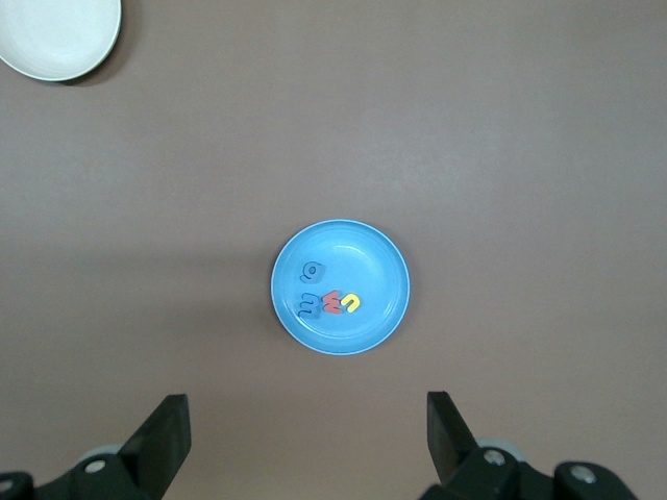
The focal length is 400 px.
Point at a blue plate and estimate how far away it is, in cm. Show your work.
Pixel: (339, 280)
Edges: (271, 287), (409, 287)
Apparent size = 409 - 271 = 138 px
True size ~ 19.6 cm
Distance from the camera = focal length * true size / apparent size = 400 * 19.6 / 138 = 56.8 cm
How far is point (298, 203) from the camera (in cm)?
58.3
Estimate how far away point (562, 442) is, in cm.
61.5
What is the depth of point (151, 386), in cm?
62.1
